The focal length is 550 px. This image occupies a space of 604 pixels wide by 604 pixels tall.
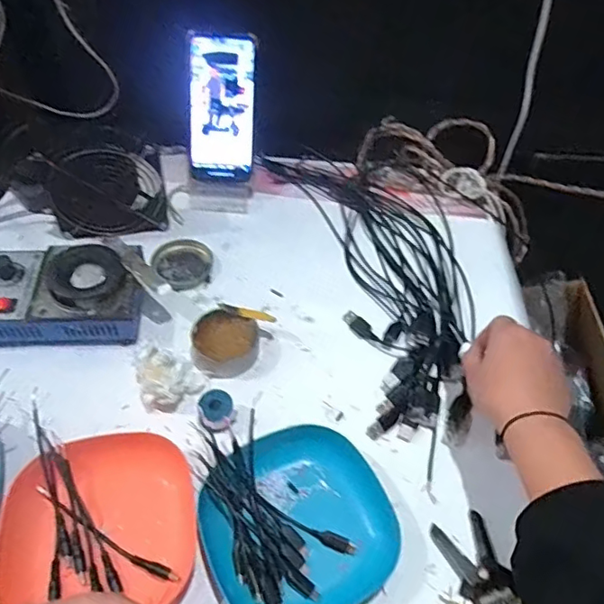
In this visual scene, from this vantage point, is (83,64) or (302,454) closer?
(302,454)

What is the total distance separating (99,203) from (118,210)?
0.022 meters

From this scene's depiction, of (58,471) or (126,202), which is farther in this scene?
(126,202)

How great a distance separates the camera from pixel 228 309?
54.4 cm

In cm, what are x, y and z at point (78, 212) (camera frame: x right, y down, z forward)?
(-24.4, -9.8, 60.3)

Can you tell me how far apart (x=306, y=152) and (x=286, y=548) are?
49.5 centimetres

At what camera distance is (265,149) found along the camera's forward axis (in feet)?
2.388

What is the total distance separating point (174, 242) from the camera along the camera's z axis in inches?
24.39

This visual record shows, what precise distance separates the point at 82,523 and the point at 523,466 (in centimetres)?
32.9

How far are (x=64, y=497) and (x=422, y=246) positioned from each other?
1.448ft

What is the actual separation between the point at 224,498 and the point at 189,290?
9.10 inches

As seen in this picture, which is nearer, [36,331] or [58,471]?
[58,471]

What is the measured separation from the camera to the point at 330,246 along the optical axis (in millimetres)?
640

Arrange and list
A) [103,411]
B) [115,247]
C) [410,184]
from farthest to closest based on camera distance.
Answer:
[410,184] > [115,247] > [103,411]

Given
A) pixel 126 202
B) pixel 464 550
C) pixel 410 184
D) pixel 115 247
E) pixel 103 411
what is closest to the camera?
pixel 464 550

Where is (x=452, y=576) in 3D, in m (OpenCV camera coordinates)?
(0.115, 0.210, 0.421)

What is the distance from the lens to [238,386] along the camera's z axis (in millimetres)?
521

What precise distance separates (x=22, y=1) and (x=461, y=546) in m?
0.681

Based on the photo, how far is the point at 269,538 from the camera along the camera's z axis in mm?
424

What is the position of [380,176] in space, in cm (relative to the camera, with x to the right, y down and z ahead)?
(10.1, -16.1, 70.8)

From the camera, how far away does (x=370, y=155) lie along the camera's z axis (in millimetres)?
710

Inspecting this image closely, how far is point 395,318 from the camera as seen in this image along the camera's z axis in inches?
22.54

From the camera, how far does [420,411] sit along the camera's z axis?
50.5 centimetres
